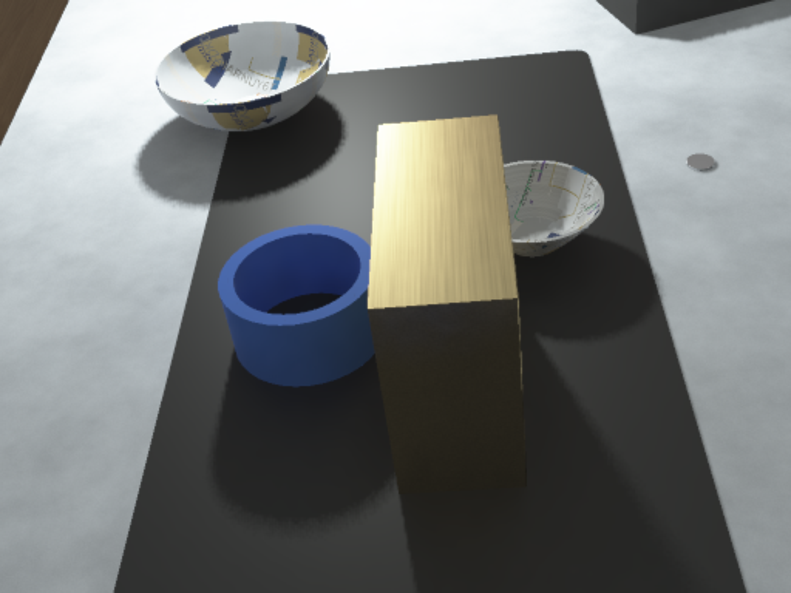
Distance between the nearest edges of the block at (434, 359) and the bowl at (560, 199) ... 0.010 meters
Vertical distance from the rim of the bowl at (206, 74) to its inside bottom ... 0.047 meters
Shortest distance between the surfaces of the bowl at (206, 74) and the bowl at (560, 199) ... 0.178 meters
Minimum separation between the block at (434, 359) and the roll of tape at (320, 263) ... 0.010 meters
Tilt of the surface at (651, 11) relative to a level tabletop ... 90°
